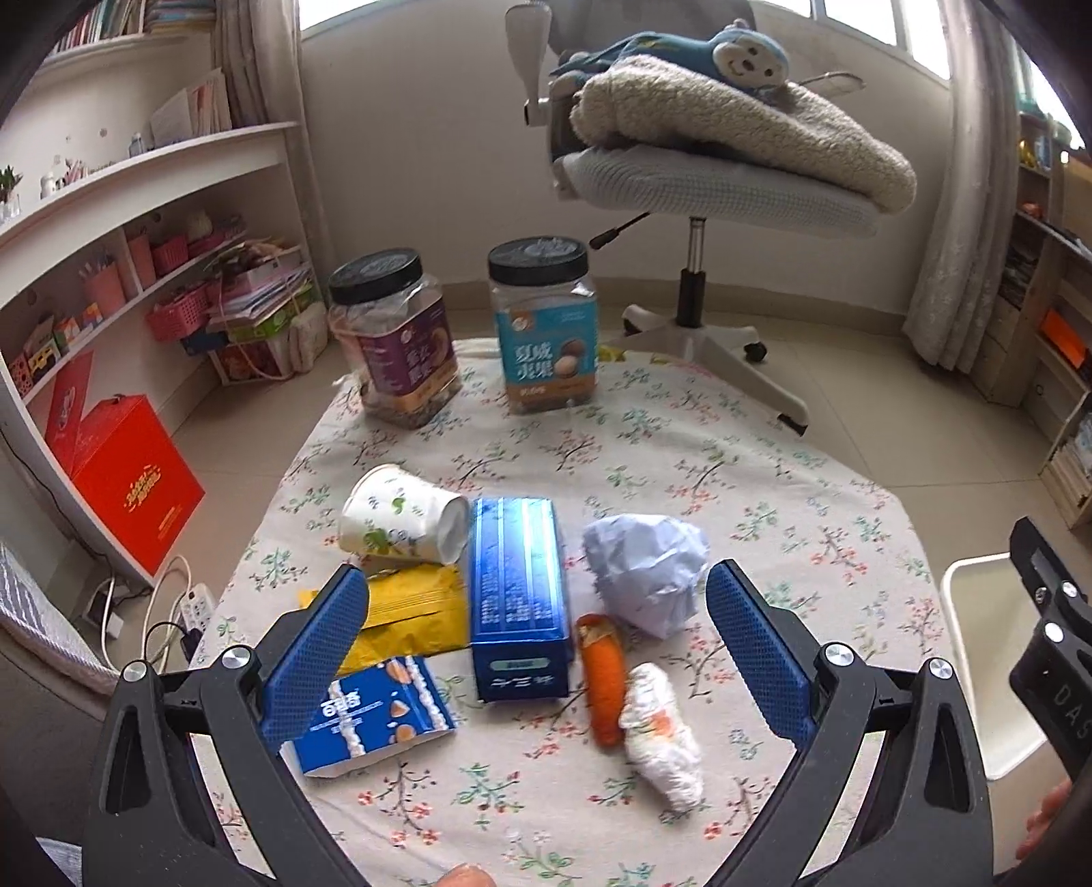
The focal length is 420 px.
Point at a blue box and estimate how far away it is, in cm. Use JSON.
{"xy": [519, 594], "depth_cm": 24.4}
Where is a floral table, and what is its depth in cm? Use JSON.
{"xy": [785, 492], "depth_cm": 33.1}
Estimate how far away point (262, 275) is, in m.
0.902
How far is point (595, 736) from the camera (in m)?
0.208
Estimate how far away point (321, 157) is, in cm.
93.4
